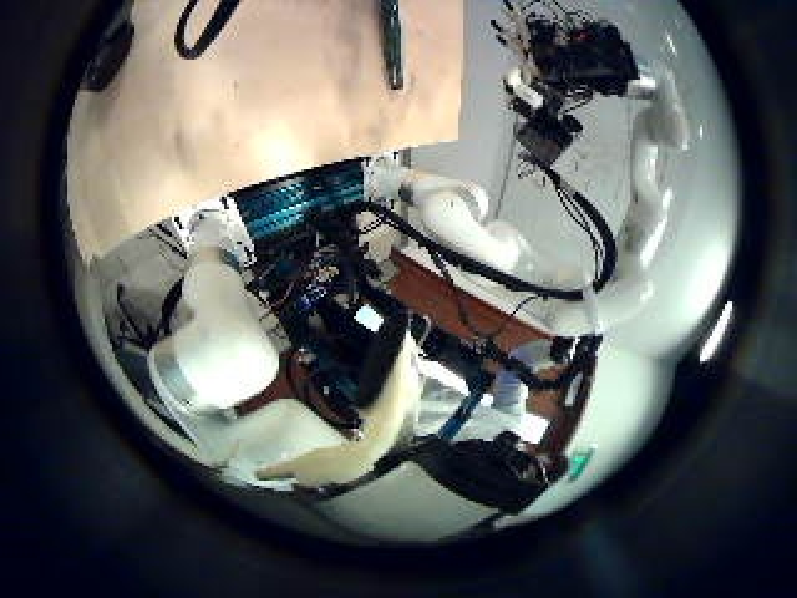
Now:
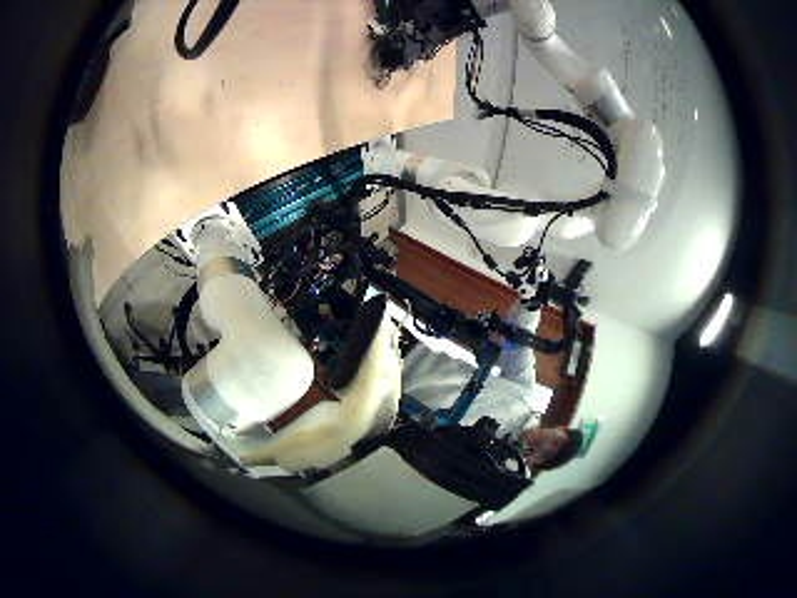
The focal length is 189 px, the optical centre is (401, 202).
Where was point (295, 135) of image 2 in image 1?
[297, 141]
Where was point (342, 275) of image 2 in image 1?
[336, 288]
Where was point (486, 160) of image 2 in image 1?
[490, 184]
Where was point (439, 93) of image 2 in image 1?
[444, 111]
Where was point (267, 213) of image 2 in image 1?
[264, 214]
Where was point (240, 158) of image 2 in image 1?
[243, 156]
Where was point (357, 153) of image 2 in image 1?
[358, 165]
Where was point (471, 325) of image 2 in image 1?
[466, 351]
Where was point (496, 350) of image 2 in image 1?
[490, 378]
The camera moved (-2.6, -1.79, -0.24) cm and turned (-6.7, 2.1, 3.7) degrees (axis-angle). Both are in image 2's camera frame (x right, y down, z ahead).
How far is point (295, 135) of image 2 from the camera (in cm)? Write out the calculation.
Match in image 1: (297, 141)
Lens distortion: too large to triangulate
Depth ≈ 29.8 cm
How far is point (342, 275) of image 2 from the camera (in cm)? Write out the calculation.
Match in image 1: (336, 288)
Lens distortion: too large to triangulate
Depth ≈ 70.3 cm
